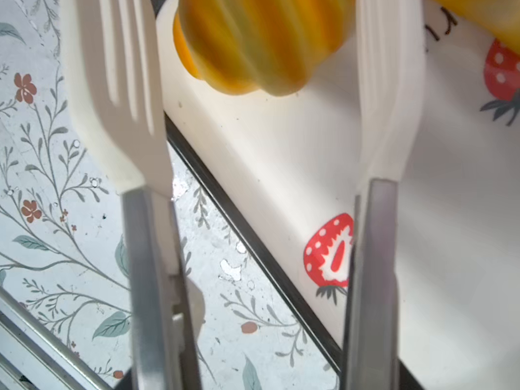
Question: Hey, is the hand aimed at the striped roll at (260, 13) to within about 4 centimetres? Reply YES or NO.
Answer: NO

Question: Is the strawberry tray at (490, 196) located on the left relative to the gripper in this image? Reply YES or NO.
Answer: NO

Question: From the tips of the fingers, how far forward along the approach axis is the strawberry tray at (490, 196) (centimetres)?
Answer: 7.5 centimetres along the approach axis.

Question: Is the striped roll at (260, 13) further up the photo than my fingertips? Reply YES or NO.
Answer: YES.

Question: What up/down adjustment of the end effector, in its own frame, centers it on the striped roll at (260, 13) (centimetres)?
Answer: Move 8.1 centimetres up.

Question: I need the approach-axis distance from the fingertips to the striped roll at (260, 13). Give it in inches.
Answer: Around 3.0 inches forward.

